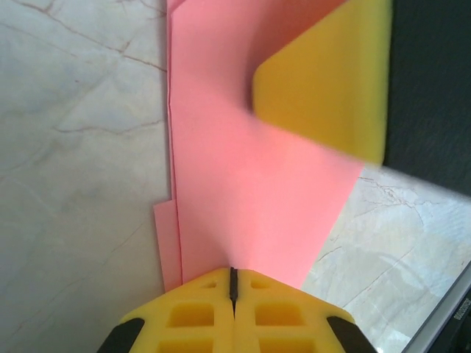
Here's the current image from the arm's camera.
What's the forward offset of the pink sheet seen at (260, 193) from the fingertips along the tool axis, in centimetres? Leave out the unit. 1.7
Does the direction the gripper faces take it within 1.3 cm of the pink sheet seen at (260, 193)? nope
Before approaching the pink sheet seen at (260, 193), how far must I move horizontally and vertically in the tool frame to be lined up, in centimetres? 0.9 right / 2.5 up
